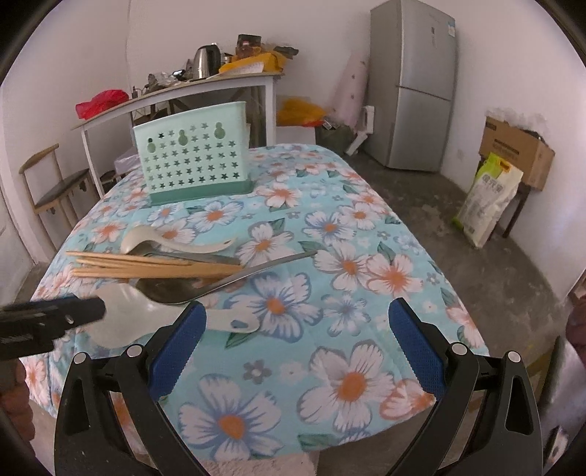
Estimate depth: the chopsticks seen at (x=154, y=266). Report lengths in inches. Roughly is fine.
about 8 in
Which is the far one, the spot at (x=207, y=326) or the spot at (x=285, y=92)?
the spot at (x=285, y=92)
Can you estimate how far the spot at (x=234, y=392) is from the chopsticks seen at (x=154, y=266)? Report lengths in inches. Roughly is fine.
about 6 in
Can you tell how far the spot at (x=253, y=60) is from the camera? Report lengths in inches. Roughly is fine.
about 27 in
